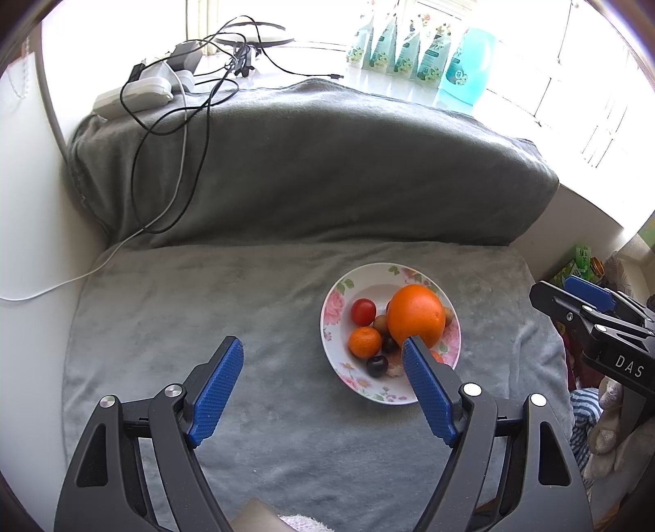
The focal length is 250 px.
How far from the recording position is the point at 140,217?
0.32 m

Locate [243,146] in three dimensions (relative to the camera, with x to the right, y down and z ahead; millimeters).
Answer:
(-91, -144, 254)

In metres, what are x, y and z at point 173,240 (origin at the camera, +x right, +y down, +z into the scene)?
(-0.237, -0.049, 0.346)

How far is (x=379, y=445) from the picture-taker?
0.22 meters

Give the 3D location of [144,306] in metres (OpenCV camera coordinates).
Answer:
(-0.246, 0.049, 0.281)

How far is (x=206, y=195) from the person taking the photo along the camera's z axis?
30.5 centimetres

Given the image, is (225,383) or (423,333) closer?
(225,383)

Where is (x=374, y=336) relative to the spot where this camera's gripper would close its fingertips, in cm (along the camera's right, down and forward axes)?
(5.7, 3.6, 13.5)

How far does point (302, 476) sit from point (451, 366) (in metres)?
0.21

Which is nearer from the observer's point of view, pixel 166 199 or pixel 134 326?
pixel 134 326

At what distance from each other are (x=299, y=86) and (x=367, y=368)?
0.35 metres

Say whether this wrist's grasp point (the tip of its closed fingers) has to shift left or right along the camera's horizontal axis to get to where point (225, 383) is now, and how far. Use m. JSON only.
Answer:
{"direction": "left", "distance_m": 0.039}

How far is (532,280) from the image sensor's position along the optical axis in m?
0.38

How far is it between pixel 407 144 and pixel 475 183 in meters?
0.13

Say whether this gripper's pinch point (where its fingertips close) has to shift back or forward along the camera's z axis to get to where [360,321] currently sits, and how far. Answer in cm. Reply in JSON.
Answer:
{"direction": "forward", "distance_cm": 15.8}

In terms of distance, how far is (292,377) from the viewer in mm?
264

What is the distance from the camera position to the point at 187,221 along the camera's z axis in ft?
1.09

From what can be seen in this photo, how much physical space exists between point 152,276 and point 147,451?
244mm

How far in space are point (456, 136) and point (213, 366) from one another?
0.34 metres

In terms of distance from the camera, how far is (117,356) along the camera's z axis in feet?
0.78

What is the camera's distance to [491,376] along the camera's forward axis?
0.895ft

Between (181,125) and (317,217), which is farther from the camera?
(317,217)

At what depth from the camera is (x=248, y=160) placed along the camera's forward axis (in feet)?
0.88

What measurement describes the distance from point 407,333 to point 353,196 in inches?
7.75

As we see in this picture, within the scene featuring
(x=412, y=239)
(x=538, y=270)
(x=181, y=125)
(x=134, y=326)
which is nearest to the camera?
(x=181, y=125)

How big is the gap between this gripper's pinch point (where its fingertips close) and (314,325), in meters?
0.17

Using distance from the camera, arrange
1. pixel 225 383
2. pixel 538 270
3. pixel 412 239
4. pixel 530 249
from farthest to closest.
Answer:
pixel 538 270 → pixel 530 249 → pixel 412 239 → pixel 225 383
